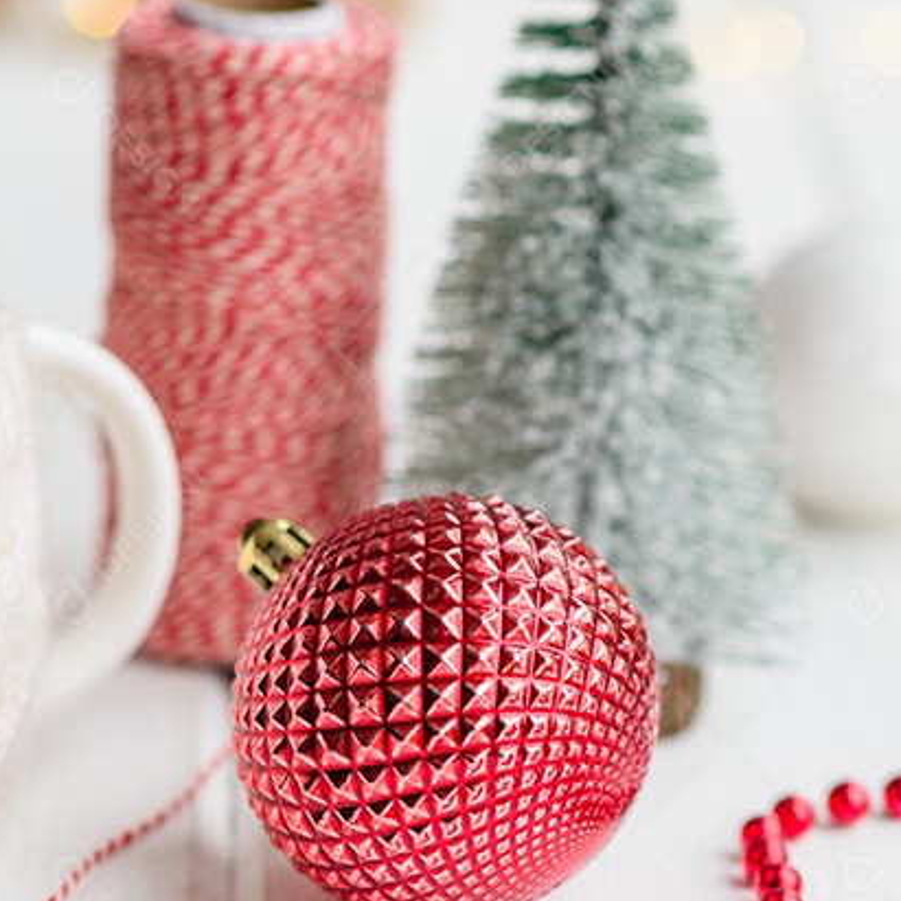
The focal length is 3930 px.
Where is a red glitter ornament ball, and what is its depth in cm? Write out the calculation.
Pixel: (446, 709)
Endpoints: (312, 877), (577, 542)
Size in the image = √((577 - 312)² + (877 - 542)²) = 427 px
Real size ≈ 7.4 cm
Distance from the camera = focal length · real size / size in the image = 3930 · 7.4 / 427 = 68.1 cm
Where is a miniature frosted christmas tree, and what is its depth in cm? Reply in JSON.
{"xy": [614, 299], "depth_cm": 75.6}
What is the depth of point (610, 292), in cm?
75.5
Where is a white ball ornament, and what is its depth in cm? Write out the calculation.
Pixel: (893, 369)
Endpoints: (888, 518), (897, 229)
Size in the image = √((897 - 888)² + (518 - 229)²) = 289 px
Real size ≈ 6.2 cm
Distance from the camera = focal length · real size / size in the image = 3930 · 6.2 / 289 = 84.3 cm
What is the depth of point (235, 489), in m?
0.776
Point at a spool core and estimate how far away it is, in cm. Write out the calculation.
Pixel: (264, 12)
Endpoints: (176, 5), (347, 18)
Size in the image = √((347 - 176)² + (18 - 5)²) = 171 px
Real size ≈ 3.3 cm
Distance from the camera = focal length · real size / size in the image = 3930 · 3.3 / 171 = 75.8 cm
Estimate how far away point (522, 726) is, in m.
0.669
